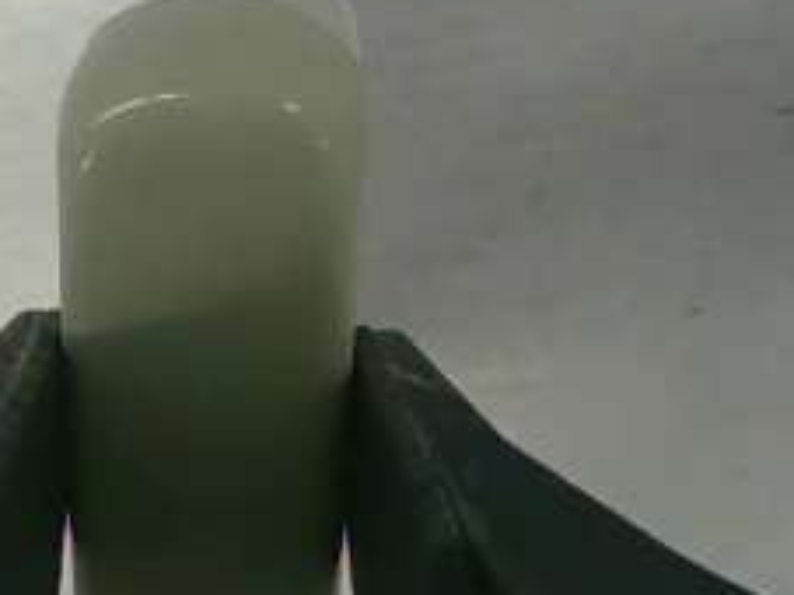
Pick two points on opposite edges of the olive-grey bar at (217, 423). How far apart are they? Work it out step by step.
Physical span ≈ 2.5 cm
Endpoints: (74, 416), (339, 430)
Apparent span = √((339 − 74)² + (430 − 416)²) = 265 px
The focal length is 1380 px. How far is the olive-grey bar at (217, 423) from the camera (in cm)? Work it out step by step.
Depth = focal length × physical span ÷ apparent span = 1380 × 2.5 ÷ 265 = 13.0 cm
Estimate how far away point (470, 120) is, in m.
0.21
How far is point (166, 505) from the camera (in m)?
0.14
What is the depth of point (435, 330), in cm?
21.5
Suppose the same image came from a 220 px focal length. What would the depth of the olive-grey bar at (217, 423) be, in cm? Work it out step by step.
Depth = focal length × physical span ÷ apparent span = 220 × 2.5 ÷ 265 = 2.1 cm
